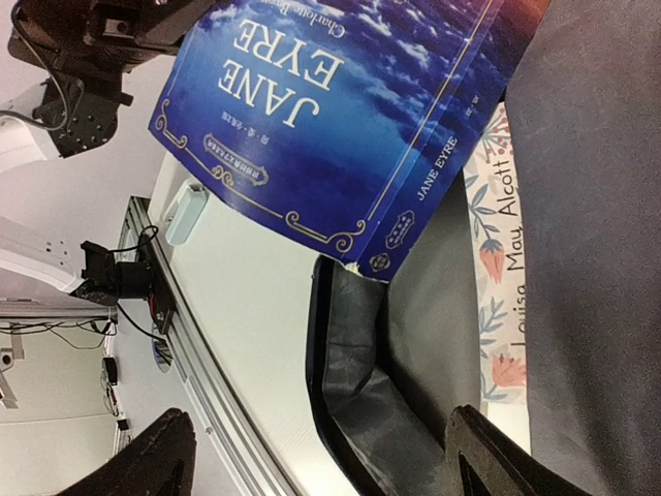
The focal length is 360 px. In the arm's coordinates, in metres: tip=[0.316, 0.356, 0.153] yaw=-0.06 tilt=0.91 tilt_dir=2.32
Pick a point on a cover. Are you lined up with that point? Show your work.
Cover: at (332, 118)
Where the gripper would land if lowered straight down: (478, 353)
Gap right in the image ≈ -0.018 m
Gap up in the image ≈ 0.107 m
Image right, in the arm's axes = (cos(yaw), sin(yaw)) = (cos(-0.06), sin(-0.06)) = (0.998, -0.060)
Image up, in the arm's axes = (-sin(yaw), cos(yaw)) = (0.060, 0.998)
Move = gap right * image right + gap up * image up = -0.018 * (0.998, -0.060) + 0.107 * (0.060, 0.998) = (-0.012, 0.108) m
New position = tip + move = (0.316, 0.356) + (-0.012, 0.108) = (0.304, 0.464) m
Distance to move = sqrt((-0.012)^2 + 0.108^2) = 0.109 m
Lined up (within 0.02 m)? 0.109 >= 0.02, so no
